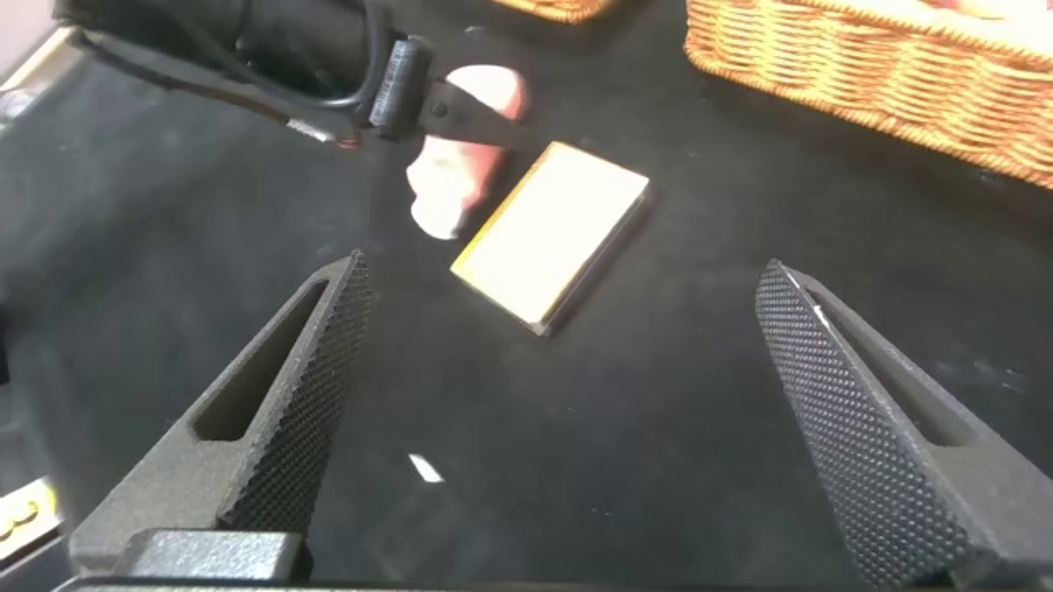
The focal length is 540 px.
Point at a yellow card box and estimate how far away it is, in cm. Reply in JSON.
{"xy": [524, 262], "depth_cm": 28.1}
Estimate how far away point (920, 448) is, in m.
0.07
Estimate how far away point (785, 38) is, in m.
0.26
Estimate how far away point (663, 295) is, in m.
0.26
